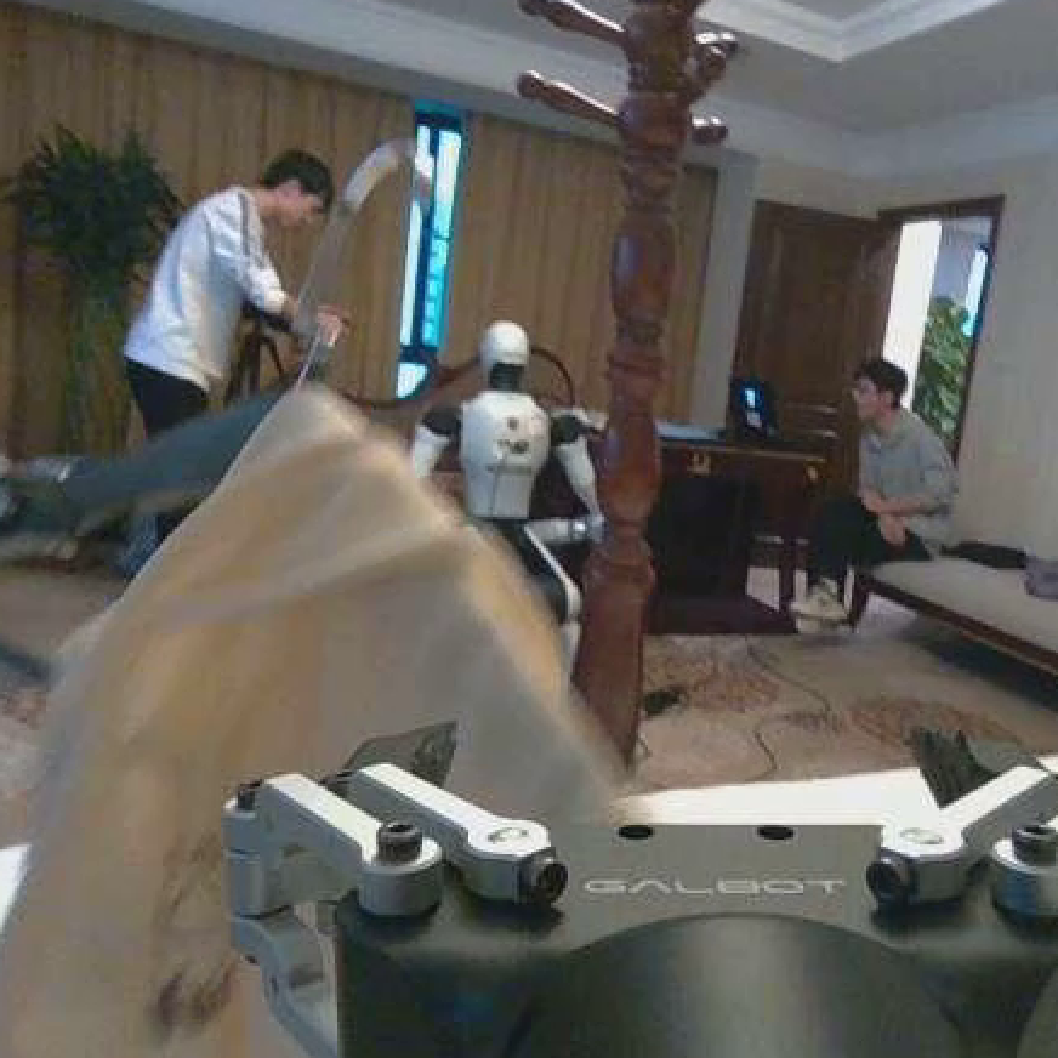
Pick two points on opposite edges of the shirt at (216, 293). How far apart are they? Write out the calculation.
True size ≈ 59.0 cm
Edges: (181, 378), (254, 203)
Size in the image = sqrt((254 - 181)^2 + (378 - 203)^2) = 190 px
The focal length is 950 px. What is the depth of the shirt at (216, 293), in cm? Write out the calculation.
Depth = focal length * true size / size in the image = 950 * 59.0 / 190 = 295.0 cm
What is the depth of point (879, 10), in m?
3.843
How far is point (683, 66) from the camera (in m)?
1.070
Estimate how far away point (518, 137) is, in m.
5.279
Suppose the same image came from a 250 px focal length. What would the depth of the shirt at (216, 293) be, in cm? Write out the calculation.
Depth = focal length * true size / size in the image = 250 * 59.0 / 190 = 77.6 cm
